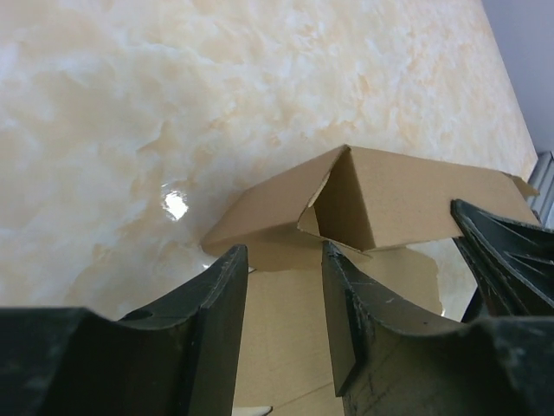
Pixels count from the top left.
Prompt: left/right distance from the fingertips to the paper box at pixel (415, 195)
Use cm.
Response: From here, 7.0 centimetres to the right.

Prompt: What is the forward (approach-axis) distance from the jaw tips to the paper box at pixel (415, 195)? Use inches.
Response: Approximately 1.6 inches.

